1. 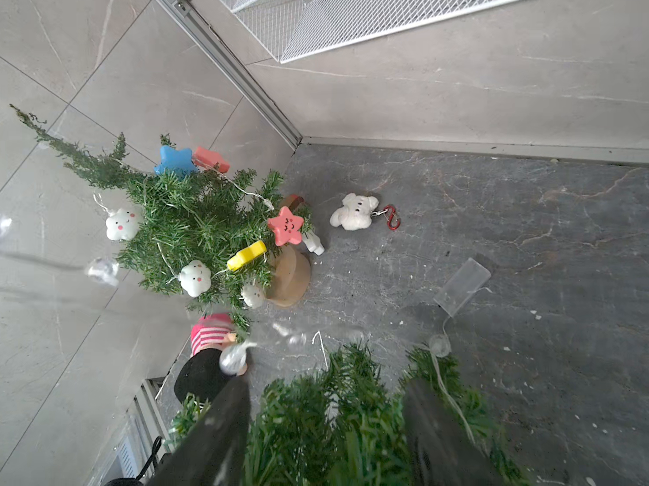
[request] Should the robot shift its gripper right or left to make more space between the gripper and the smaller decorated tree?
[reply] Right
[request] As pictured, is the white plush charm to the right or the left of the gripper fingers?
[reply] Left
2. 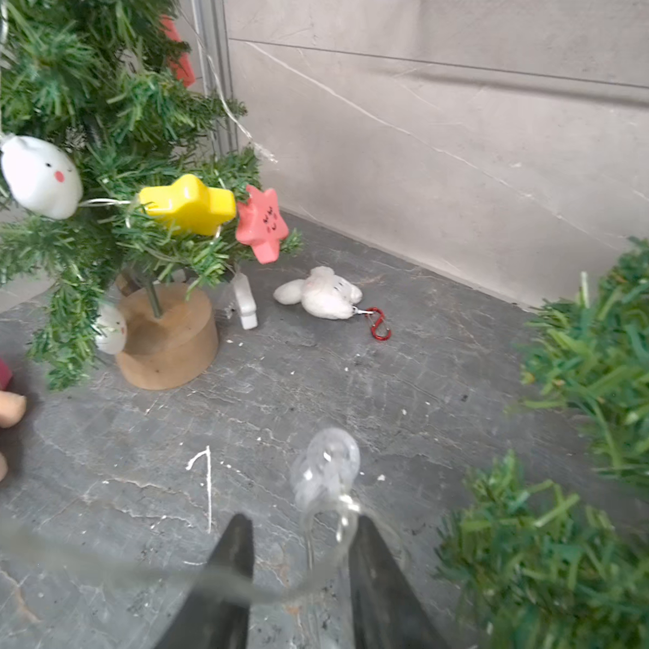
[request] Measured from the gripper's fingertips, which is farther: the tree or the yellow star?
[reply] The tree
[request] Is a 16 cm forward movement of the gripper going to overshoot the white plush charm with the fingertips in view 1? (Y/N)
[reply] N
